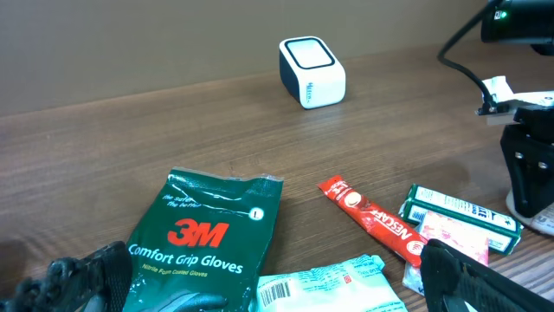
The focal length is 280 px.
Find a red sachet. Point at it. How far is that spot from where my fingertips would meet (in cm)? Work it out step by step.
Where the fingertips would meet: at (275, 256), depth ≈ 9.5 cm
Red sachet: at (383, 225), depth ≈ 26.2 cm
Forward = object depth - fingertip depth = 26.2 - 9.5 = 16.7 cm
Right of the fingertips ≈ 10.0 cm
Down from the fingertips ≈ 3.1 cm
Distance = sqrt(forward^2 + right^2 + down^2) = sqrt(16.7^2 + 10.0^2 + 3.1^2) = 19.7 cm
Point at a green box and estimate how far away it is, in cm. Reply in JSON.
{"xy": [426, 199], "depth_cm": 27.9}
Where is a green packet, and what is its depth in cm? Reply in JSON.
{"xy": [199, 243], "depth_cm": 25.3}
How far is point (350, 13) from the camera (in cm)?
61.7
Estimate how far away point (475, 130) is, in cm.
42.8
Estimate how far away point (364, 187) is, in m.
0.34
